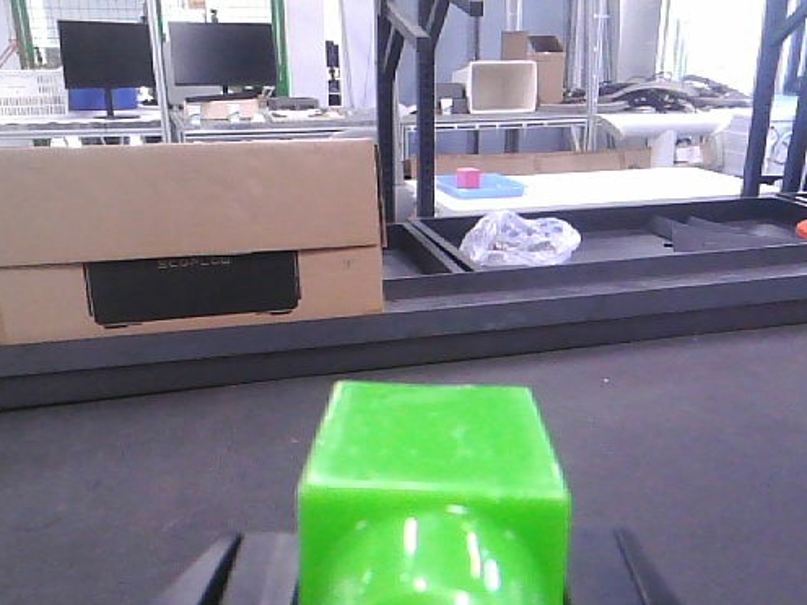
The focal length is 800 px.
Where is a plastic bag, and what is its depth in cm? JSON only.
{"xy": [505, 239], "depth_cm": 172.3}
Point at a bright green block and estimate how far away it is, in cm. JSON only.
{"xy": [433, 496], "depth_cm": 8.8}
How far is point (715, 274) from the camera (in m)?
1.28
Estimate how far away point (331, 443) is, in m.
0.10
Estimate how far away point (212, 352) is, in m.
0.92
